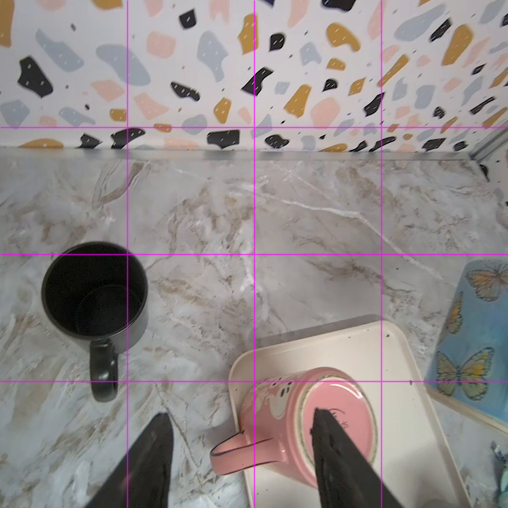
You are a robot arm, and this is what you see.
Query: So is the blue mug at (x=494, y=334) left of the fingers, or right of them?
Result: right
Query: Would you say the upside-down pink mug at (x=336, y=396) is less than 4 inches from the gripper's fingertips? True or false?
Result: false
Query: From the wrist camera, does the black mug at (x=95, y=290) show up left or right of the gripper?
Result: left
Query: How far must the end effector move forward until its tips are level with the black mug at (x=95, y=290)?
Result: 8.6 inches
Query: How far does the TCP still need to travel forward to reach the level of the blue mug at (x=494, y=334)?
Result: 3.9 inches
